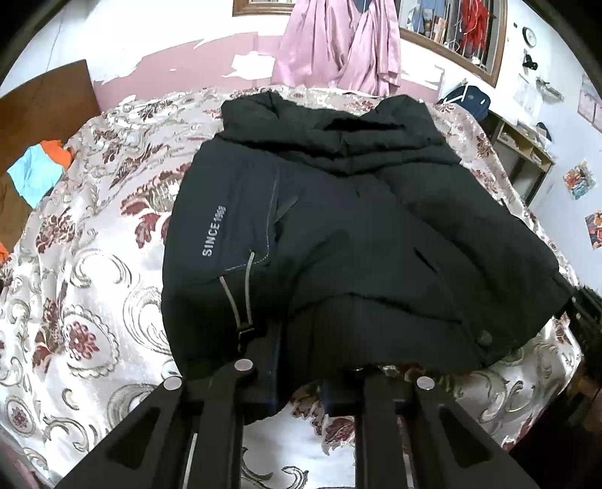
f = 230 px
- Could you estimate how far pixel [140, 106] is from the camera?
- 709 millimeters.
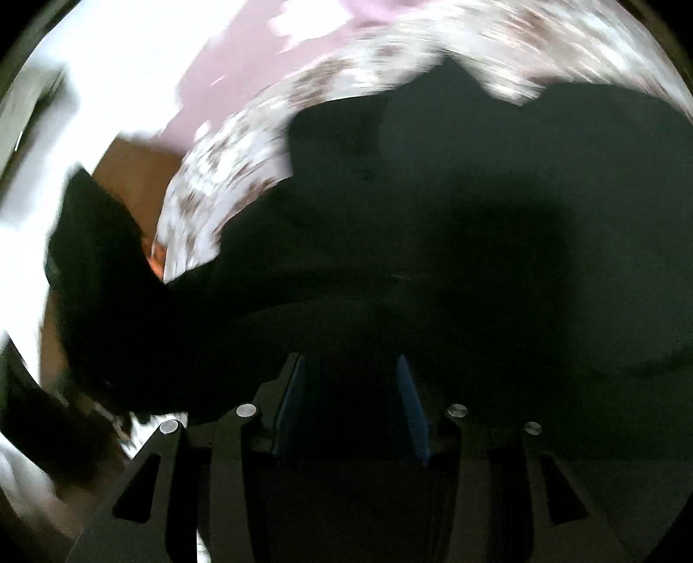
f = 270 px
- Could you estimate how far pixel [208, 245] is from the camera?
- 413 millimeters.
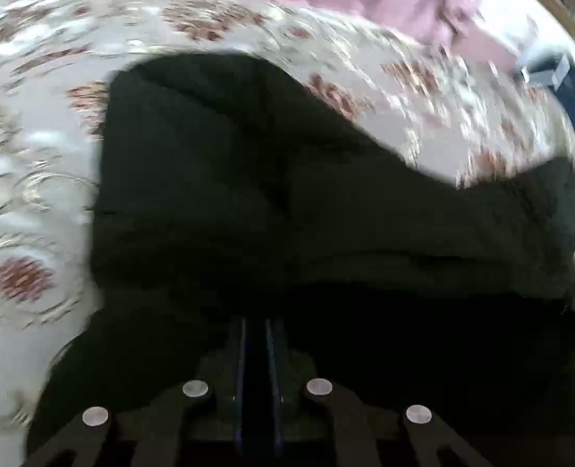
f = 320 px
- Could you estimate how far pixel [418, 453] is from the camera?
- 55 millimeters.
